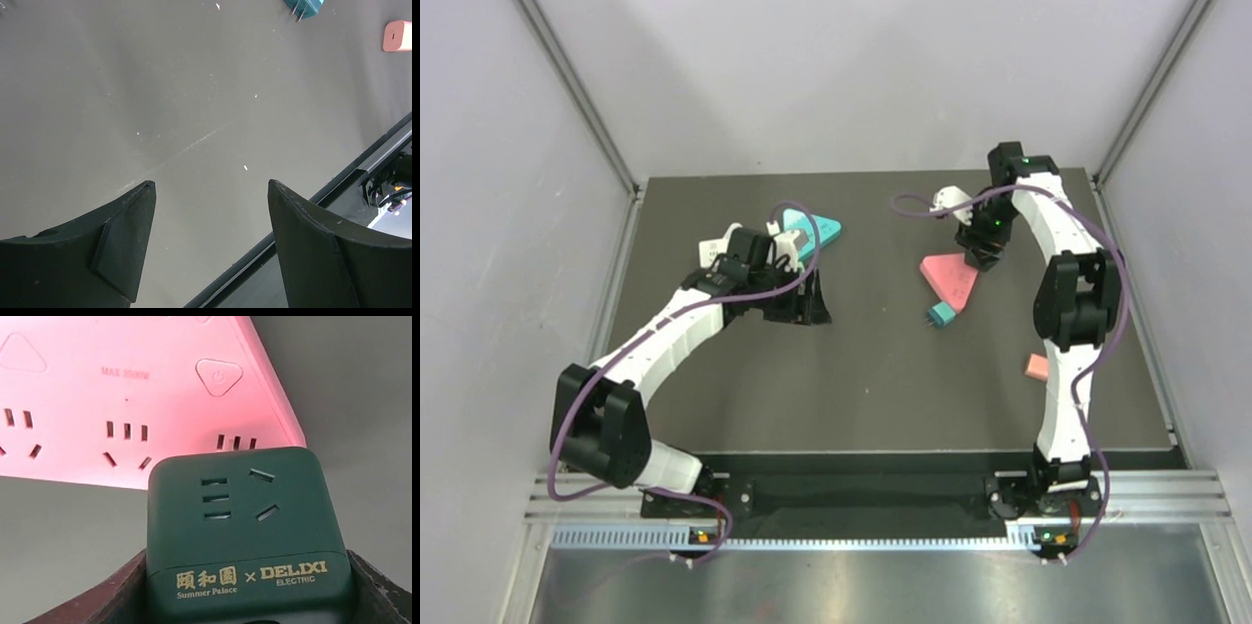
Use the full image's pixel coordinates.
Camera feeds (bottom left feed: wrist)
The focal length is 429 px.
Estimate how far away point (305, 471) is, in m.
0.14
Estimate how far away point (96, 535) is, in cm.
22.6
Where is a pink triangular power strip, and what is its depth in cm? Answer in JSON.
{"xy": [102, 349], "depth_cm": 14.1}
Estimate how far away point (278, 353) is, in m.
0.18
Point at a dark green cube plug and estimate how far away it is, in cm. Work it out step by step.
Location: (239, 517)
Opposite edges: (147, 572), (346, 550)
Span in pixels = sqrt((346 - 147)^2 + (572 - 550)^2) = 200 px
Real span ≈ 5.6 cm
Distance from the camera = focal length * real span / span in pixels = 429 * 5.6 / 200 = 12.0 cm
